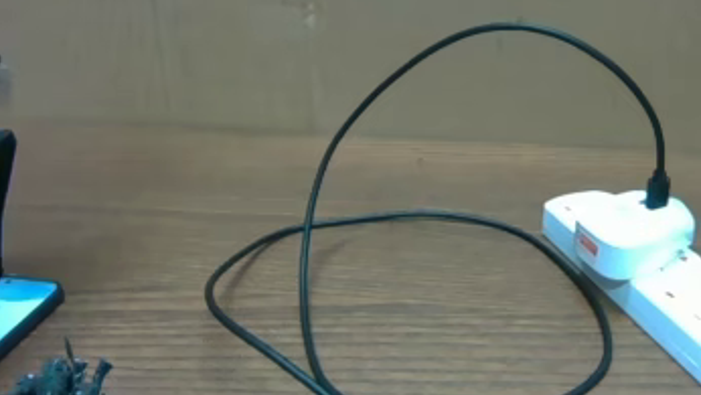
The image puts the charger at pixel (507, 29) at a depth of 569 millimeters.
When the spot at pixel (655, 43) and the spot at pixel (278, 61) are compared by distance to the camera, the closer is the spot at pixel (655, 43).
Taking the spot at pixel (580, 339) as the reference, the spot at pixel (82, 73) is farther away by 314 millimeters.
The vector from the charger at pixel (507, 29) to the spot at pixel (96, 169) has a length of 383 millimeters.
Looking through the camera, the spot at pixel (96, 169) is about 606 millimeters away.
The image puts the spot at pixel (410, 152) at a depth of 607 millimeters.
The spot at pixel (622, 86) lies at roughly 571 millimeters from the camera.
